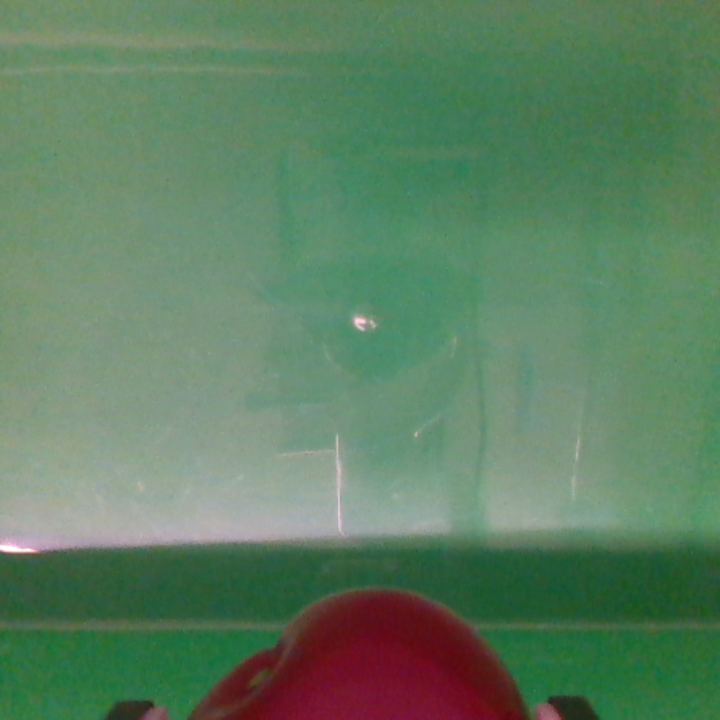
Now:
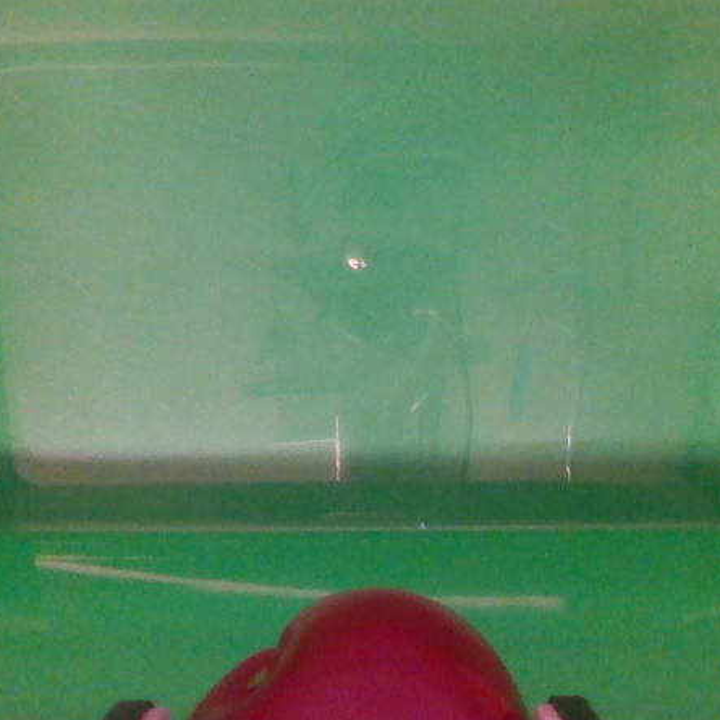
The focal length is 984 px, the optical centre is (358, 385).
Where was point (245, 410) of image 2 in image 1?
[234, 491]
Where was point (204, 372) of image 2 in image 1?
[187, 449]
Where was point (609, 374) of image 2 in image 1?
[658, 453]
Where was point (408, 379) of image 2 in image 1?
[424, 457]
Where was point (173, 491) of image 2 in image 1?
[151, 583]
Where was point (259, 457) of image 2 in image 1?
[251, 545]
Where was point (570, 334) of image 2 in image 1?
[613, 407]
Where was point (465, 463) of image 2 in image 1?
[489, 553]
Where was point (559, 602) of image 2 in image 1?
out of view
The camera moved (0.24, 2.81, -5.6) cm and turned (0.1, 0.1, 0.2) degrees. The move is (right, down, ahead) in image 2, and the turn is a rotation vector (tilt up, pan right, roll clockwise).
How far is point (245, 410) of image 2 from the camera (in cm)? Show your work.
Same point in image 1: (234, 491)
Lens distortion: small
Corrected for the turn = (234, 491) rotated by (-0.1, -0.1, -0.2) degrees = (233, 493)
Parallax in y = 493 - 410 = 83 px
Pixels from centre = 493 - 385 = 108 px
Depth = (focal length · move down - pixels from centre · move ahead) / parallax = (984 · 2.81 - 108 · (-5.6)) / 83 = (2765.04 - (-604.8)) / 83 = 3369.84 / 83 = 40.6 cm
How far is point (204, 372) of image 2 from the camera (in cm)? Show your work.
Same point in image 1: (187, 449)
Lens distortion: small
Corrected for the turn = (187, 449) rotated by (-0.1, -0.1, -0.2) degrees = (185, 451)
Parallax in y = 451 - 372 = 79 px
Pixels from centre = 451 - 385 = 66 px
Depth = (focal length · move down - pixels from centre · move ahead) / parallax = (984 · 2.81 - 66 · (-5.6)) / 79 = (2765.04 - (-369.6)) / 79 = 3134.64 / 79 = 39.7 cm
